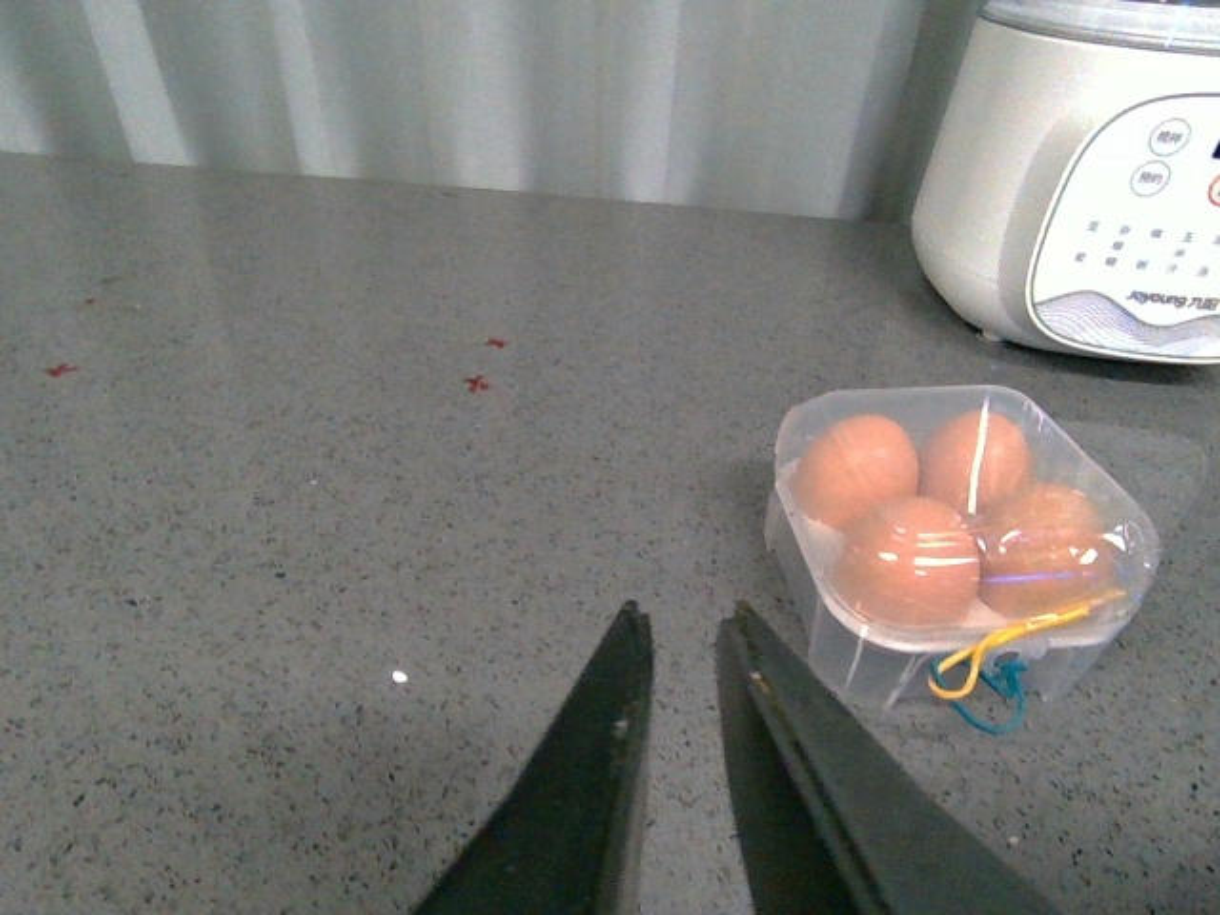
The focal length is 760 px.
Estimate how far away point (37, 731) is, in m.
0.22
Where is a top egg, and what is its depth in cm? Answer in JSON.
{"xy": [862, 466], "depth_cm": 26.1}
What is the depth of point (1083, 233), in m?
0.39
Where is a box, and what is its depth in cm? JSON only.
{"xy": [1064, 544], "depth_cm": 22.9}
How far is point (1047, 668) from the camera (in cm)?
23.8
